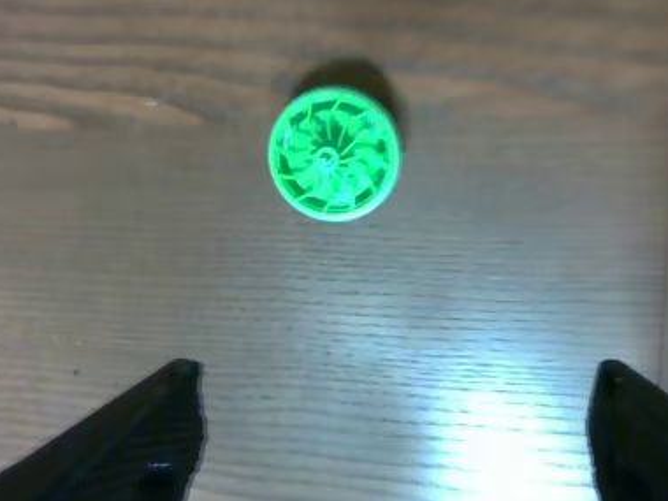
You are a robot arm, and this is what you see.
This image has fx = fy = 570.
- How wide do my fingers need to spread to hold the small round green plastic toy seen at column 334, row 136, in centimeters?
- 5 cm
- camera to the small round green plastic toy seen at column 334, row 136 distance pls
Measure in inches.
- 9 in
